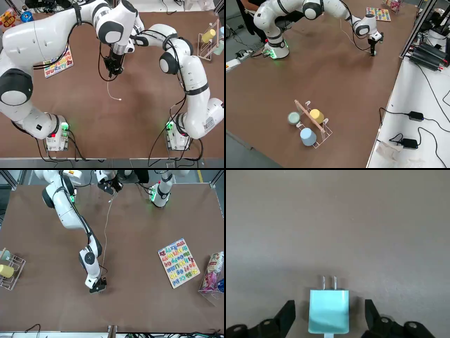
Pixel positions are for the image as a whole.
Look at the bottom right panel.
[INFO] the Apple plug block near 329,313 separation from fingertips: 0.7 in
